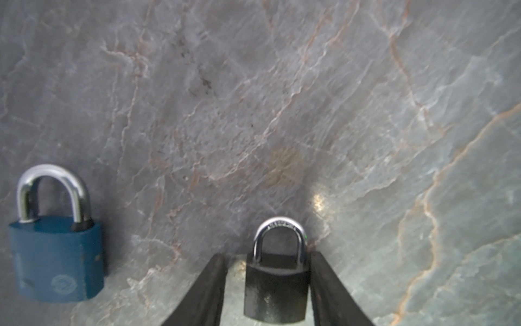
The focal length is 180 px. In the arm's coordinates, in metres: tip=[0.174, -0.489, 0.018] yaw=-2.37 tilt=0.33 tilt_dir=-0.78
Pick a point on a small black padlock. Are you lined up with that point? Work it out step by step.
Small black padlock: pixel (275, 291)
Spot straight below the gripper: (262, 266)
Gap right in the picture: about 0.006 m
Gap up in the picture: about -0.006 m
Picture right, in the arm's axes = (cos(yaw), sin(yaw)) = (cos(-2.37), sin(-2.37)) = (-0.717, -0.697)
Picture up, in the arm's axes = (-sin(yaw), cos(yaw)) = (0.697, -0.717)
Move = gap right * picture right + gap up * picture up = 0.006 * (-0.717, -0.697) + (-0.006) * (0.697, -0.717) = (-0.008, 0.000) m
New position = tip + move = (0.174, -0.489) + (-0.008, 0.000) = (0.166, -0.489) m
Distance to move = sqrt((-0.008)^2 + 0.000^2) = 0.008 m
Lined up (within 0.02 m)? 0.008 < 0.02, so yes
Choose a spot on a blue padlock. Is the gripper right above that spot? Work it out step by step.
Blue padlock: pixel (57, 259)
Spot straight below the gripper: (262, 266)
Gap right in the picture: about -0.093 m
Gap up in the picture: about 0.010 m
Picture right, in the arm's axes = (cos(yaw), sin(yaw)) = (cos(-2.37), sin(-2.37)) = (-0.717, -0.697)
Picture up, in the arm's axes = (-sin(yaw), cos(yaw)) = (0.697, -0.717)
Move = gap right * picture right + gap up * picture up = -0.093 * (-0.717, -0.697) + 0.010 * (0.697, -0.717) = (0.074, 0.058) m
New position = tip + move = (0.174, -0.489) + (0.074, 0.058) = (0.248, -0.431) m
Distance to move = sqrt(0.074^2 + 0.058^2) = 0.094 m
Lined up (within 0.02 m)? 0.094 >= 0.02, so no
